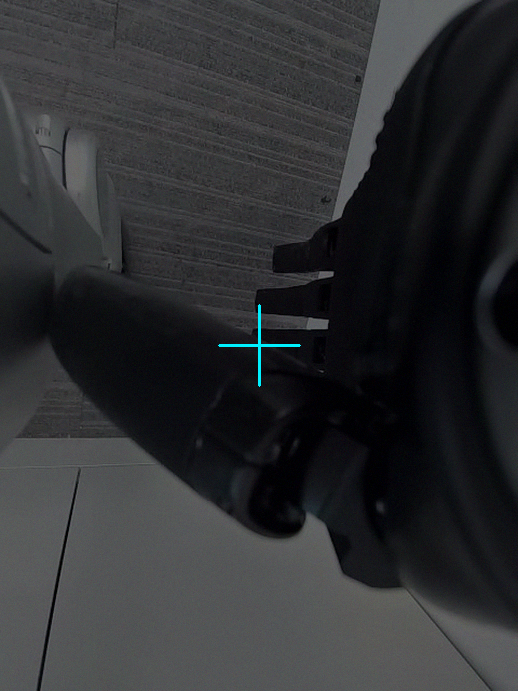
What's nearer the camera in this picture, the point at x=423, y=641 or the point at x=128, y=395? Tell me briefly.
The point at x=128, y=395 is nearer the lens.
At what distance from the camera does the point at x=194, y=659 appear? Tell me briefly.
Somewhere near 30.2 cm.
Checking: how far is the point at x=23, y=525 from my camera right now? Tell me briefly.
Looks like 43.0 cm.
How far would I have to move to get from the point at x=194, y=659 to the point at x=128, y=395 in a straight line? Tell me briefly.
About 35.9 cm, straight-line.
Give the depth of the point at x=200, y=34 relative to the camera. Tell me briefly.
Around 54.9 cm.
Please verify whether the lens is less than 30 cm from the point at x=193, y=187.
nope
